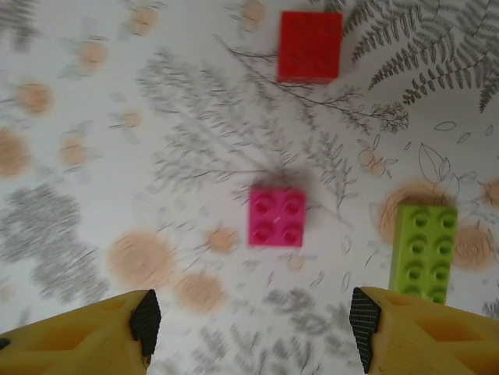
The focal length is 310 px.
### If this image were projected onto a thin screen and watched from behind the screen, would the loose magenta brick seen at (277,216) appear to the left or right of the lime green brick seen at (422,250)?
right

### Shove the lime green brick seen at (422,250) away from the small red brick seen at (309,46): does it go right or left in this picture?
right

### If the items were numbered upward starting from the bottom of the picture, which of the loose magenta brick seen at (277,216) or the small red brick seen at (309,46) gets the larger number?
the small red brick

